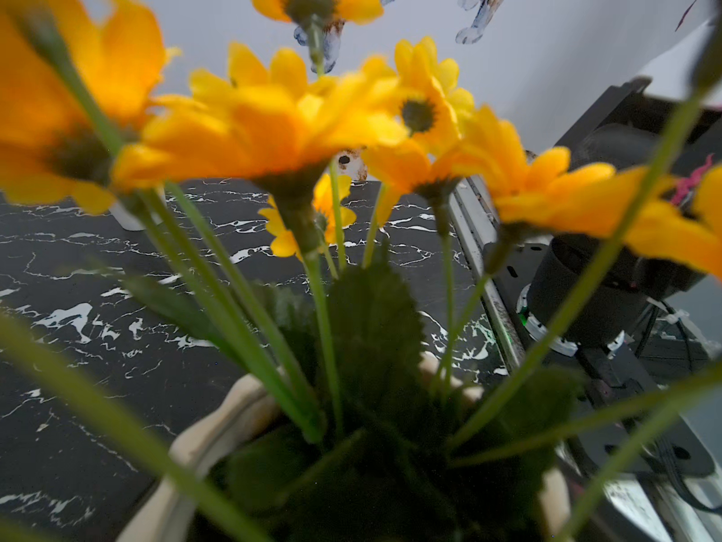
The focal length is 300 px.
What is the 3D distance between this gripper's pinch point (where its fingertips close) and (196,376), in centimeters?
16.2

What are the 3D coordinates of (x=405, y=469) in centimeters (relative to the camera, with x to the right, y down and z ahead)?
(1.0, 4.3, 7.1)

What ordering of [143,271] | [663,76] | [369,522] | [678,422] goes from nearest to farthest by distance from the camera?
[369,522], [663,76], [678,422], [143,271]

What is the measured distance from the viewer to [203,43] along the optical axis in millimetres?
397

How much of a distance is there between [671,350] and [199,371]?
35.4cm

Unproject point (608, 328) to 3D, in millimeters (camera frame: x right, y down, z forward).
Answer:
(164, 35, 203)

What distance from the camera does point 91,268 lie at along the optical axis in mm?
287

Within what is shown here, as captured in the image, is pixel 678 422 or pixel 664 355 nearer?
pixel 678 422

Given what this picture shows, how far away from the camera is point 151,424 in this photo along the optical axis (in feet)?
0.61

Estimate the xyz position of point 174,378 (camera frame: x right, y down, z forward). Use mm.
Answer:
(-128, 69, 208)

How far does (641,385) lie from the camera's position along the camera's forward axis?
0.20 metres

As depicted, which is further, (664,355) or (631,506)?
(664,355)

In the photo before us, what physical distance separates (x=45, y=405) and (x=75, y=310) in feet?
0.28

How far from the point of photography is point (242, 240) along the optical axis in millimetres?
331

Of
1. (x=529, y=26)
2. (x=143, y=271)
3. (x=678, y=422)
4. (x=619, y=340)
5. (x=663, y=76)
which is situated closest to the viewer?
(x=663, y=76)

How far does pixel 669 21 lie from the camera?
0.36m

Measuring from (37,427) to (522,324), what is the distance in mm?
330

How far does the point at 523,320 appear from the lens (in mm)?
239

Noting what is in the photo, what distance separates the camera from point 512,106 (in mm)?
431

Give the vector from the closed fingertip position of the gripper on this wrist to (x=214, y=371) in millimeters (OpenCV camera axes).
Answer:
(-103, 18, 117)

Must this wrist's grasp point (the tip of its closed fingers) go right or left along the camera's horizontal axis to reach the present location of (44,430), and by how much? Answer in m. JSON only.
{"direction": "left", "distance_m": 0.189}

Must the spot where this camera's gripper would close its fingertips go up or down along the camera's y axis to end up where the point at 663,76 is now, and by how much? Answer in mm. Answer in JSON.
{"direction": "up", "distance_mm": 141}

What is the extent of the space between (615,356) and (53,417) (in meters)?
0.37

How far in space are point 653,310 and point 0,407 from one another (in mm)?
483

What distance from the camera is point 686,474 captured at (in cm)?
16.7

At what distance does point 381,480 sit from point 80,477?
19.3 centimetres

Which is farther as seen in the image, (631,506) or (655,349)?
(655,349)
